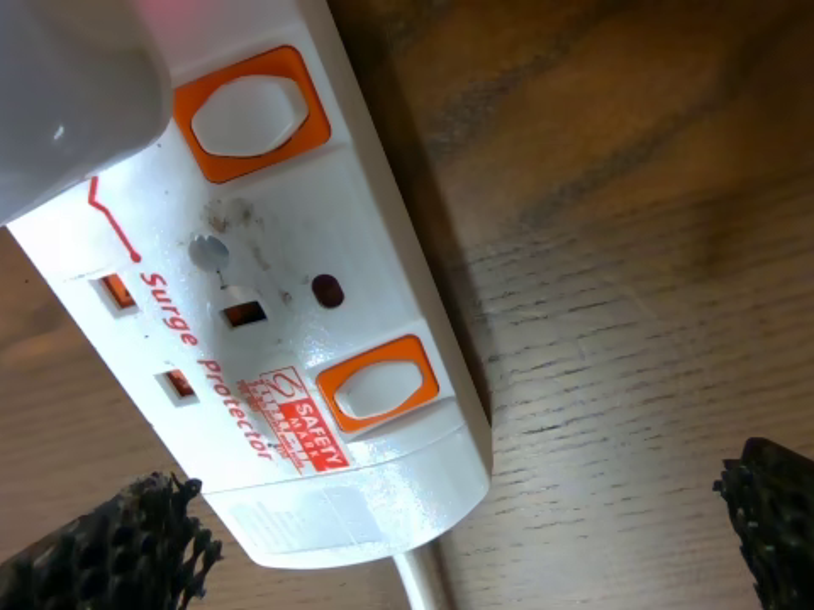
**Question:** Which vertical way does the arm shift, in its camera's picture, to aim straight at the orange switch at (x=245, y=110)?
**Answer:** Up

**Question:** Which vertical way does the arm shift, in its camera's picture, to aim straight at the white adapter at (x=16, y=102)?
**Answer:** Up

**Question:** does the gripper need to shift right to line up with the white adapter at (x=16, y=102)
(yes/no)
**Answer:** No

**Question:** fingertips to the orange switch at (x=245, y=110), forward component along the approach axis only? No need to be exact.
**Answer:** 0.02m

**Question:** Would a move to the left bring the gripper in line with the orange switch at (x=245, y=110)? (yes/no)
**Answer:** Yes

